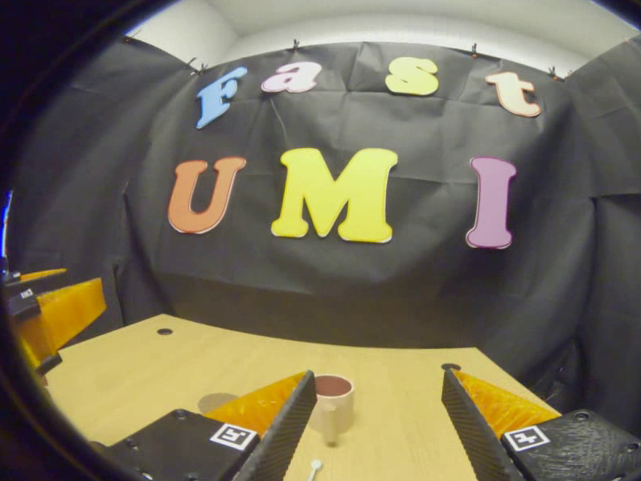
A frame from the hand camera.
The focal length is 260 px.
| the spot at [341, 363] observed depth (m) | 0.583 |
| the spot at [302, 85] observed depth (m) | 0.849 |
| the spot at [297, 343] observed depth (m) | 0.717 |
| the spot at [566, 165] observed depth (m) | 0.519 |
| the spot at [421, 336] observed depth (m) | 0.669 |
| the spot at [598, 206] observed depth (m) | 0.431 |
| the spot at [358, 349] camera distance (m) | 0.676 |
| point-to-point distance the spot at [297, 343]–the spot at [358, 349] (m) | 0.183 |
